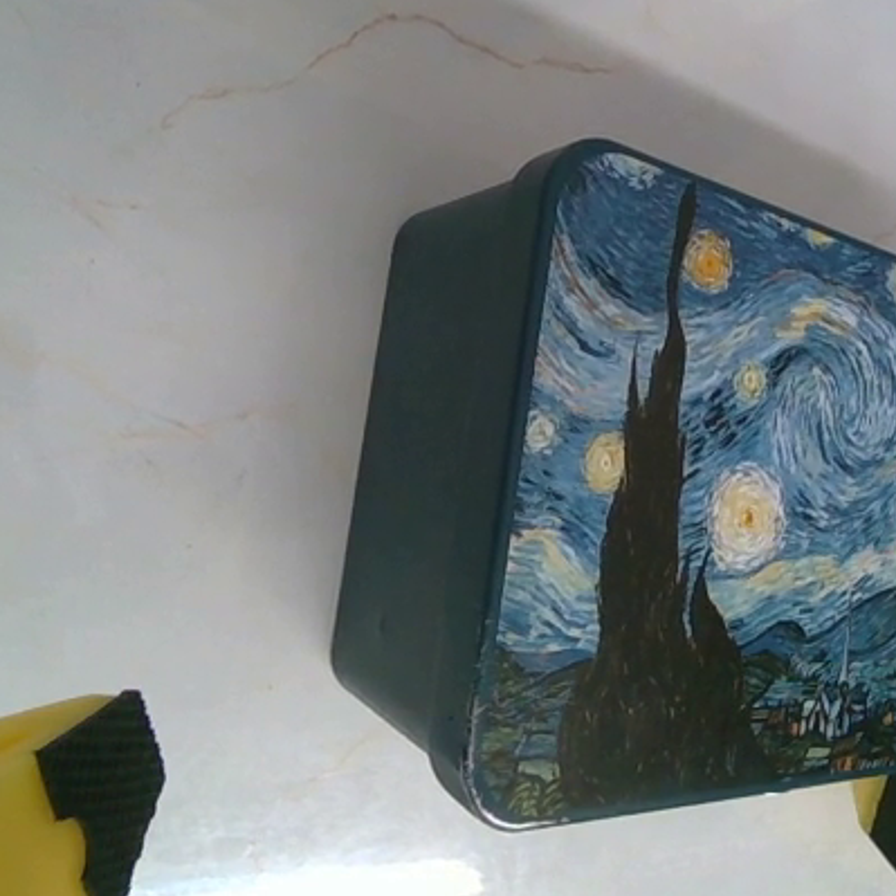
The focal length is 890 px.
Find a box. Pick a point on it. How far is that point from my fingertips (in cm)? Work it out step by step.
Where the fingertips would meet: at (588, 733), depth ≈ 9.3 cm
Box: at (753, 504), depth ≈ 19.0 cm
Forward = object depth - fingertip depth = 19.0 - 9.3 = 9.7 cm
Right of the fingertips ≈ 3.7 cm
Down from the fingertips ≈ -1.4 cm
Straight-line distance = sqrt(forward^2 + right^2 + down^2) = sqrt(9.7^2 + 3.7^2 + (-1.4)^2) = 10.5 cm
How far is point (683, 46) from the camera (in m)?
0.273
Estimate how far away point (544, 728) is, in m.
0.162
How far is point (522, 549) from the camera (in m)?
0.158
